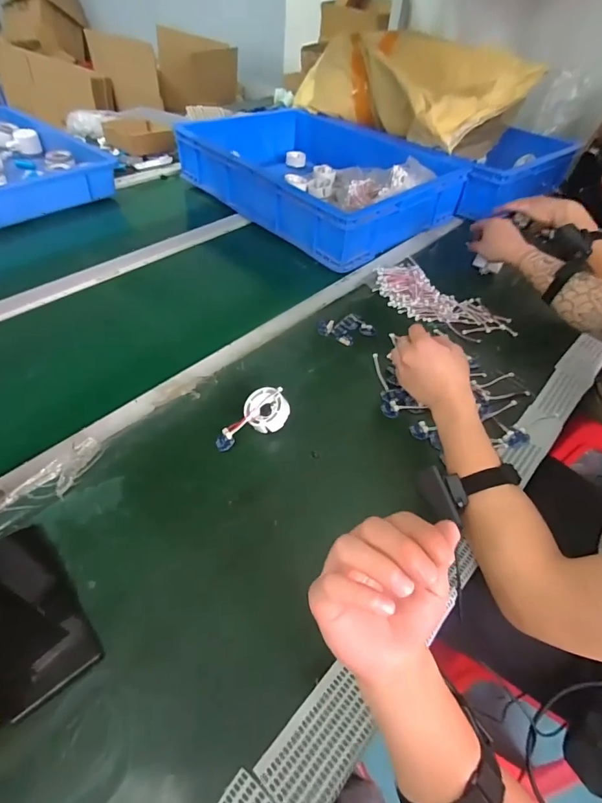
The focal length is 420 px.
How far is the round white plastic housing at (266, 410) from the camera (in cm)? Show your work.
Endpoints: (243, 410), (290, 410)
True size ≈ 6.2 cm
Apparent size = 290 − 243 = 47 px
Depth = focal length × true size / apparent size = 420 × 6.2 / 47 = 55.4 cm
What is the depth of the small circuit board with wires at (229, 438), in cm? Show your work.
Endpoints: (243, 417), (222, 452)
True size ≈ 5.2 cm
Apparent size = √((243 − 222)² + (452 − 417)²) = 41 px
Depth = focal length × true size / apparent size = 420 × 5.2 / 41 = 53.3 cm
